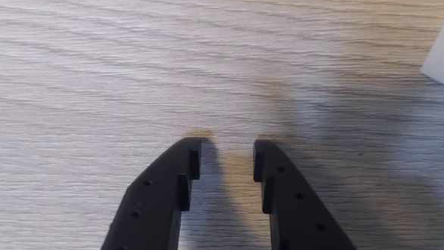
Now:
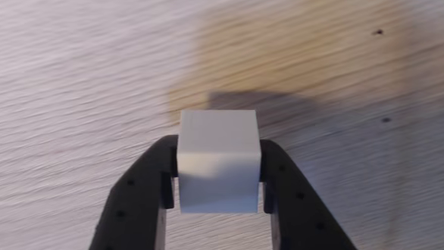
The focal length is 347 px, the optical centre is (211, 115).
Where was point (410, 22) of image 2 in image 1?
out of view
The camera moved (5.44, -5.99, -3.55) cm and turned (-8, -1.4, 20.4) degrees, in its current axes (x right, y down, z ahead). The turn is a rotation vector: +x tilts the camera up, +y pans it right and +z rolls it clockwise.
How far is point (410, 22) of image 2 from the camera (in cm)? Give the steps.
In image 1: out of view, so can't triangulate
Estimated depth: about 12.6 cm
